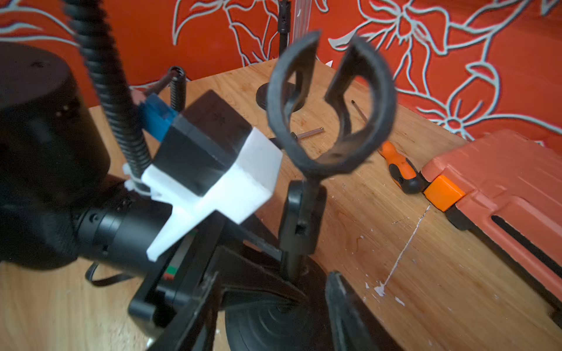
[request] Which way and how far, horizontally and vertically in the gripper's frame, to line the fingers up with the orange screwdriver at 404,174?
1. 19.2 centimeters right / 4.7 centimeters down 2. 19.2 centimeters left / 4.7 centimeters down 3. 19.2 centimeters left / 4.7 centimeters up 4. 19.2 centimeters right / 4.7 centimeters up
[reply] 1
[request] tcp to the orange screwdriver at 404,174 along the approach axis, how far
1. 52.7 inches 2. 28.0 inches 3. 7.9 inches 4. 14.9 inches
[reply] 3
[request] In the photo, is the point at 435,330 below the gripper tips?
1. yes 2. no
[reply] 1
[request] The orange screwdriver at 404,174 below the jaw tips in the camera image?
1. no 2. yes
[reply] 1
